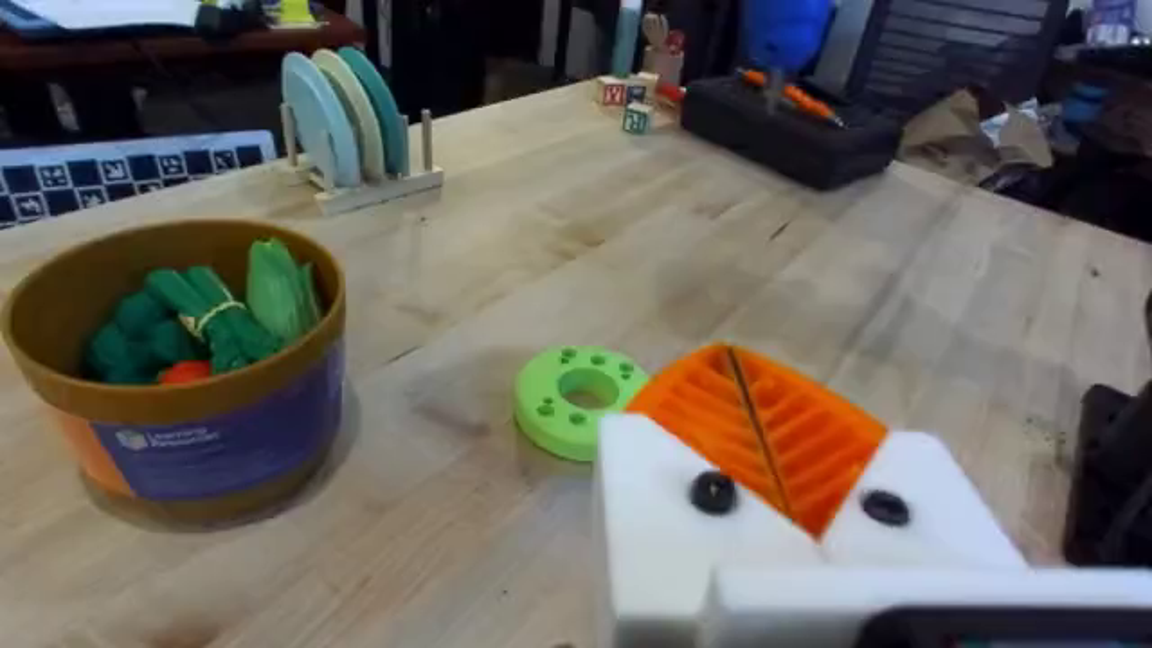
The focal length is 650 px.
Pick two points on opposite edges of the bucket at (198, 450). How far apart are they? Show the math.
True size ≈ 15.1 cm
Edge pixels: (174, 224), (174, 519)
Apparent size = 519 - 224 = 295 px
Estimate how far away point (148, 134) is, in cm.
136.5
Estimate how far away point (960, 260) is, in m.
0.661
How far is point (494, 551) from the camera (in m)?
0.325
